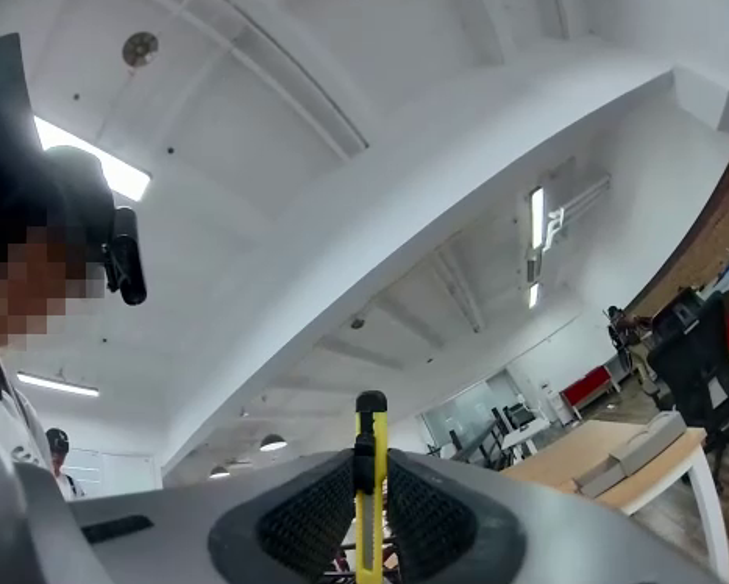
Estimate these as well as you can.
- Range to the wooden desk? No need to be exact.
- Roughly 0.7 m.
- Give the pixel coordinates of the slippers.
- I don't see any slippers in this image.
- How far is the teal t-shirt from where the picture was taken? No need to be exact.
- No teal t-shirt in view, so I can't say.
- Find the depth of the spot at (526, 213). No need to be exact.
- About 3.4 m from the camera.
